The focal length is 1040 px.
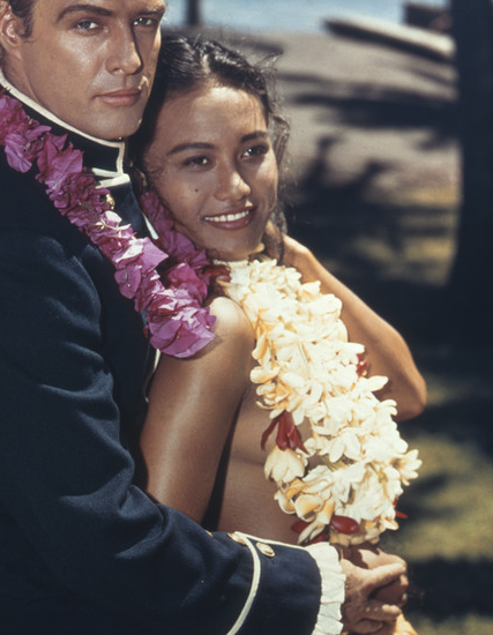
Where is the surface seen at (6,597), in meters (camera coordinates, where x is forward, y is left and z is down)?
(1.66, 0.38, 0.45)

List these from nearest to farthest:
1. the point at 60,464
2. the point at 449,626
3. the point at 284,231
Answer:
the point at 60,464
the point at 284,231
the point at 449,626

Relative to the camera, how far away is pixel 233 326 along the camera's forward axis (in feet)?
6.03

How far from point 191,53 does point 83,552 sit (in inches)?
42.5

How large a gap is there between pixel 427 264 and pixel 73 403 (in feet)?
28.7

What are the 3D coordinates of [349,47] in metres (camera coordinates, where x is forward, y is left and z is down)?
(18.37, -1.81, -4.77)

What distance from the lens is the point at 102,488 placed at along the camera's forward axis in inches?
58.1

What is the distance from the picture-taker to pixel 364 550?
1.98 m

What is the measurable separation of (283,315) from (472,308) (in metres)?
6.92

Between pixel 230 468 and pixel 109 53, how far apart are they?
2.60 ft

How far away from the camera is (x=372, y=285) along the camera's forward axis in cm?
963

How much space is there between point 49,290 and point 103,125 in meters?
0.37

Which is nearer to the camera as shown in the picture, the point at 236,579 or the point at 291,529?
the point at 236,579

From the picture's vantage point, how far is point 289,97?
49.9 feet

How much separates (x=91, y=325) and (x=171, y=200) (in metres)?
0.61

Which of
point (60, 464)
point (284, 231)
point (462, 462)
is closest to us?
point (60, 464)

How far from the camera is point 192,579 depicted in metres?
1.58

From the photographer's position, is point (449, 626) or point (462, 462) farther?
point (462, 462)

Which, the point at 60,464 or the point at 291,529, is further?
the point at 291,529

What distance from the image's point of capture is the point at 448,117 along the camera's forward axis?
14.3 meters

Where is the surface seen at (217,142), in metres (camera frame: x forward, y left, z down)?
(2.07, 0.06, -0.35)

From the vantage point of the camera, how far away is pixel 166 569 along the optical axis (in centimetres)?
154

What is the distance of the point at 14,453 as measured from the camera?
4.84 ft
